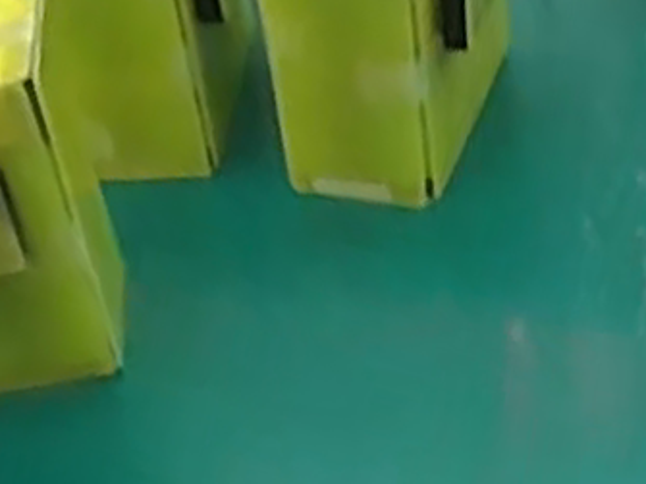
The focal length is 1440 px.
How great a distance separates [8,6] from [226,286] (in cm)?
15.7

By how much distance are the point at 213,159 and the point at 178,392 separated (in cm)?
14.4

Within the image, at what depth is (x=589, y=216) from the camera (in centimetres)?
63.5

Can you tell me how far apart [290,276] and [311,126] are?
68mm

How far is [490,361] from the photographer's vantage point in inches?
22.61

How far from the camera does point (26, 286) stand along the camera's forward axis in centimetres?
56.4

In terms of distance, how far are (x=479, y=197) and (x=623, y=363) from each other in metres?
0.134

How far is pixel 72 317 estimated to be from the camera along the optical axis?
576 millimetres

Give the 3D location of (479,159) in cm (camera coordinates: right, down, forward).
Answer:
(7.5, -4.0, 69.0)

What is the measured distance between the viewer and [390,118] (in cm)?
63.5

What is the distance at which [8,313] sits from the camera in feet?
1.881

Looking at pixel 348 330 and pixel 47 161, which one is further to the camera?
pixel 348 330

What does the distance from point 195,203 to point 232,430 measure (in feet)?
0.473

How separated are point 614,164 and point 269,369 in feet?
0.636

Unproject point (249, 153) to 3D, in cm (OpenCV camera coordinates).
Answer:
(-3.6, -4.4, 71.5)

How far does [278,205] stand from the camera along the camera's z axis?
68.3cm

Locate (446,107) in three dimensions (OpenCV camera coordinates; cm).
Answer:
(5.6, -6.1, 65.1)

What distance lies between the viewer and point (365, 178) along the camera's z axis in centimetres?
65.8

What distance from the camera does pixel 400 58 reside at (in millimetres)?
617
